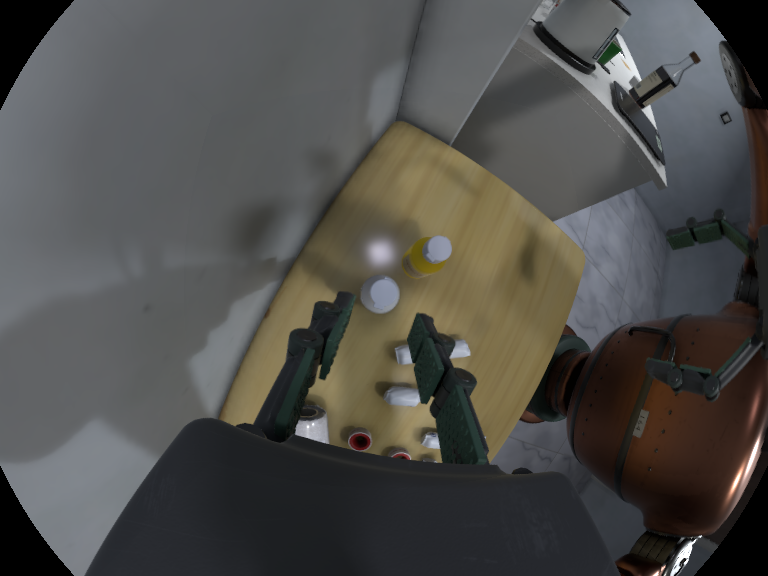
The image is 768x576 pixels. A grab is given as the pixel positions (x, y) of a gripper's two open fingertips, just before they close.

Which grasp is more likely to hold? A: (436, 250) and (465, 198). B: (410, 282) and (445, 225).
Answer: B

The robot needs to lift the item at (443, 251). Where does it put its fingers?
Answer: [[413, 235], [441, 277]]

